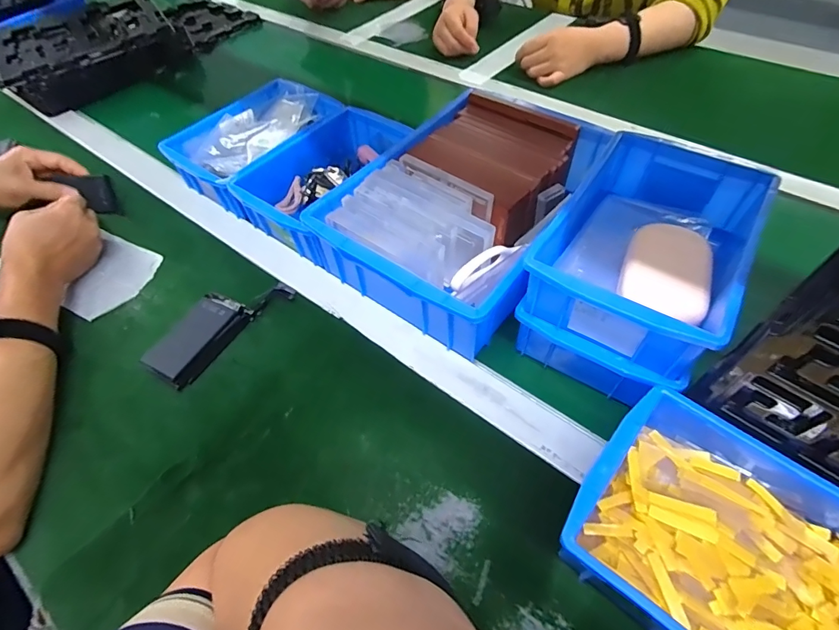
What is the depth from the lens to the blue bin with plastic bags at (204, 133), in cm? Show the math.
Opposite edges: (292, 81), (196, 191)
Real size across the line of sight ≈ 19.4 cm
Size in pixels = √((292 - 196)² + (191 - 81)²) = 146 px
Focal length ≈ 430 px
Depth = focal length × real size / size in pixels = 430 × 19.4 / 146 = 57.1 cm
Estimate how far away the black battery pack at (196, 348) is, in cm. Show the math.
Opposite edges: (159, 376), (234, 300)
Real size across the line of sight ≈ 10.0 cm
Size in pixels = √((234 - 159)² + (376 - 300)²) = 107 px
Depth = focal length × real size / size in pixels = 430 × 10.0 / 107 = 40.2 cm
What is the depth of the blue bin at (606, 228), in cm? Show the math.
Opposite edges: (679, 146), (609, 353)
Real size across the line of sight ≈ 17.5 cm
Size in pixels = √((679 - 609)² + (353 - 146)²) = 219 px
Depth = focal length × real size / size in pixels = 430 × 17.5 / 219 = 34.4 cm
